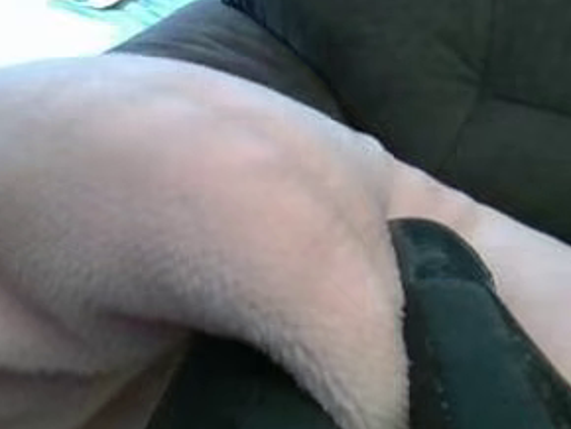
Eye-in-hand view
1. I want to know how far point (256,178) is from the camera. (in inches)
2.6 in
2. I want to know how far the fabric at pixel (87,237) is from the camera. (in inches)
2.5 in
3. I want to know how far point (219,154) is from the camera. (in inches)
2.6 in
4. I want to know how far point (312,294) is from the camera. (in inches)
2.4 in
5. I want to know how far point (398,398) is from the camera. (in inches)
2.4 in
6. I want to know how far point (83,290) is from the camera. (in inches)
2.6 in
